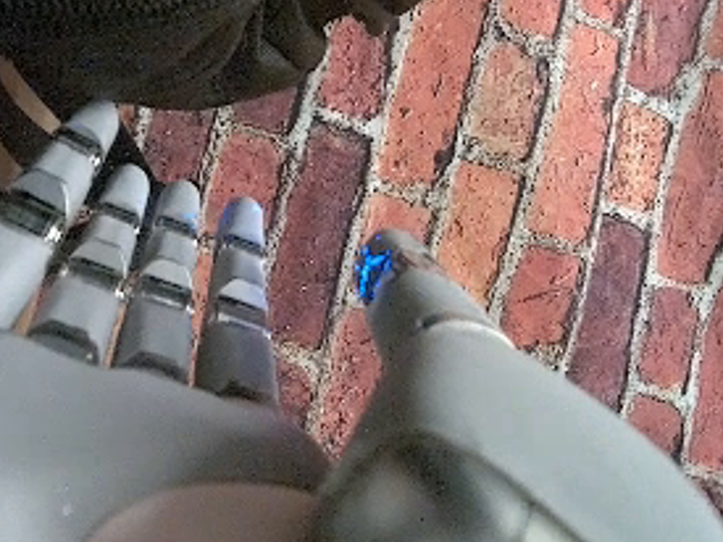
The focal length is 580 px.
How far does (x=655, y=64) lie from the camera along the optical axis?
61.0 centimetres

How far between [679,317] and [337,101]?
1.192 ft

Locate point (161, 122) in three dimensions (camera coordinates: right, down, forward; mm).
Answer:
(-172, -119, 474)

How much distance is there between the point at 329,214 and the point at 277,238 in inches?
1.97

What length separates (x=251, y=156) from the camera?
49.9 centimetres

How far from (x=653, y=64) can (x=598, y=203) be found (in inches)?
5.14

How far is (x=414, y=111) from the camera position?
0.536m

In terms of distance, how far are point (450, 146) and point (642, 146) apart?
0.182m

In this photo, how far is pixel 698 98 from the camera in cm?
62.2

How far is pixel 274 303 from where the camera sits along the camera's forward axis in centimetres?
51.4

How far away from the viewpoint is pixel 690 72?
619 millimetres

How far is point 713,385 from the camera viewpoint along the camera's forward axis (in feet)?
2.112

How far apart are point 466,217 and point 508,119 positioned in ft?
0.285

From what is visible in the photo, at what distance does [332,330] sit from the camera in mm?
530

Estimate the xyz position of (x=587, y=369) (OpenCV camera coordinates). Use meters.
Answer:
(0.189, 0.079, 0.597)

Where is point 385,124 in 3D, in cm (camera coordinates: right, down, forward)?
(1.6, -11.9, 52.9)

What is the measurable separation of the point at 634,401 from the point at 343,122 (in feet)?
1.153

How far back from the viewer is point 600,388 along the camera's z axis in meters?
0.602
